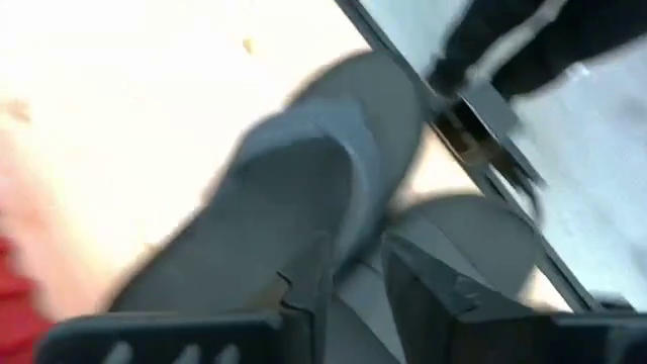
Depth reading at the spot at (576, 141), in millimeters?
Approximately 1073 mm.

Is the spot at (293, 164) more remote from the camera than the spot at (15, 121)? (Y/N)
N.

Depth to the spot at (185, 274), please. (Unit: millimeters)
Approximately 200 mm.

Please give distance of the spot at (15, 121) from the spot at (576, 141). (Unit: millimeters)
Approximately 1353 mm.

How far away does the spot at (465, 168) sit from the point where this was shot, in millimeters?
Approximately 247 mm.

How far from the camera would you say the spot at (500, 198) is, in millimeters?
Approximately 240 mm.

